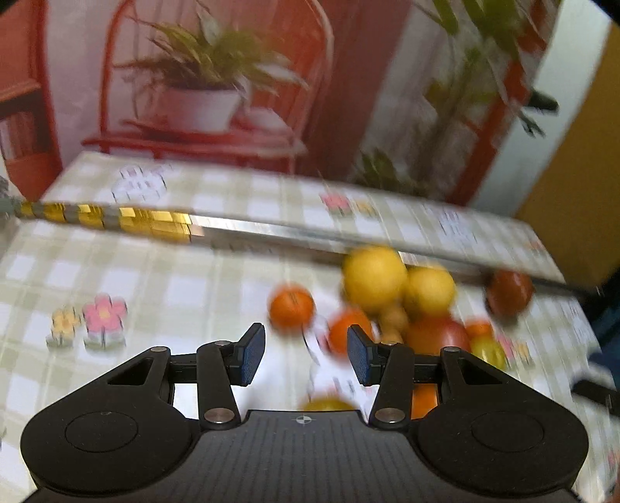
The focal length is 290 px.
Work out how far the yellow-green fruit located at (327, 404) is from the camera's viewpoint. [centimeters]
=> 16.0
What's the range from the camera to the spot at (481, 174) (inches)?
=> 25.3
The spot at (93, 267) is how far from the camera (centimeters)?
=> 22.1
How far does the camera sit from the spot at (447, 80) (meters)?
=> 0.455
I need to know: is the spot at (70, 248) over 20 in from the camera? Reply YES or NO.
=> NO.
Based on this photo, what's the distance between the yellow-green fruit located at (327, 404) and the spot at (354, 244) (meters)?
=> 0.166
